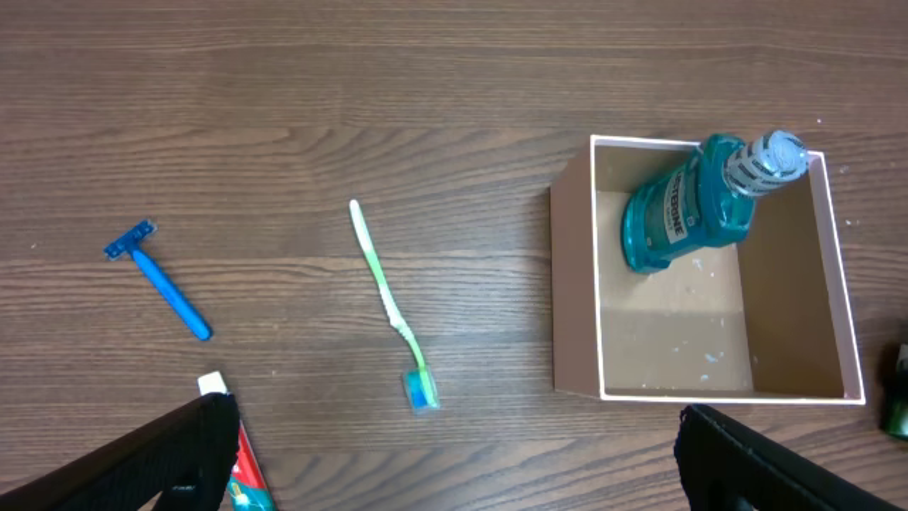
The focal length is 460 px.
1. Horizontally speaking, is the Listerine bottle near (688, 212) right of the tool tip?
yes
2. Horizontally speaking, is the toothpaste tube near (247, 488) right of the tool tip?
no
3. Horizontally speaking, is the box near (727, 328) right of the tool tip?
yes
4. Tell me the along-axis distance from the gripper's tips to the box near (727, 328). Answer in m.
0.275 m.
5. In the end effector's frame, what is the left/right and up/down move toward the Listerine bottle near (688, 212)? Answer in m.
You'd move 0.160 m to the right and 0.039 m down.
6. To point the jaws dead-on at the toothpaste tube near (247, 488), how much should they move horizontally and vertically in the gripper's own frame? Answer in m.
To center the toothpaste tube near (247, 488) on the tool axis, the gripper moves 0.153 m to the left and 0.230 m down.
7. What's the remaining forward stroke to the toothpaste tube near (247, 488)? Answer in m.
Approximately 0.156 m.
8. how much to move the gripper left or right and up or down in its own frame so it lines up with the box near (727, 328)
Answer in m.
To line the gripper up with the box near (727, 328) in its own frame, it should move 0.247 m to the right and 0.169 m down.
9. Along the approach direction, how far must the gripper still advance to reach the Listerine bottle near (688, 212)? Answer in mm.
That'd be 225 mm.
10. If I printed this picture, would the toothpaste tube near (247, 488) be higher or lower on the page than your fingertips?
The toothpaste tube near (247, 488) is lower in the picture.
